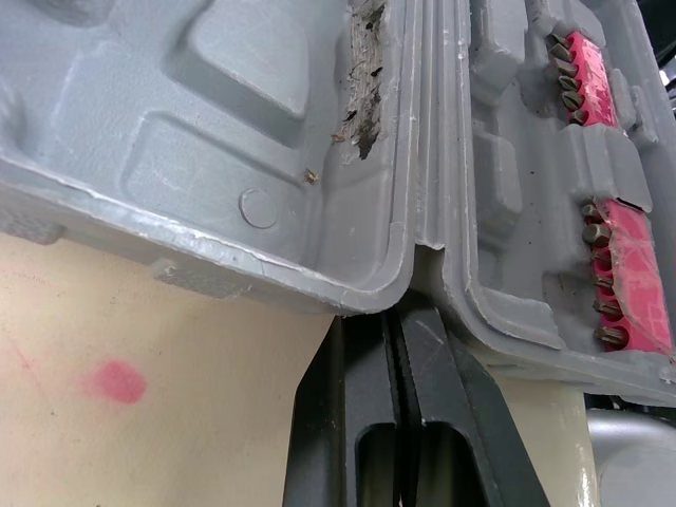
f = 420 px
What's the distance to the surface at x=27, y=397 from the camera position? 8 centimetres
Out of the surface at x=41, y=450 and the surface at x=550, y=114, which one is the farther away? the surface at x=550, y=114
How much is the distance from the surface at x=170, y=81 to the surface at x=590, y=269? 13 centimetres
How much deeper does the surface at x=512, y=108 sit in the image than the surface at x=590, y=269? 2 centimetres
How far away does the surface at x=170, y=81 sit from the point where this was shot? 9 centimetres
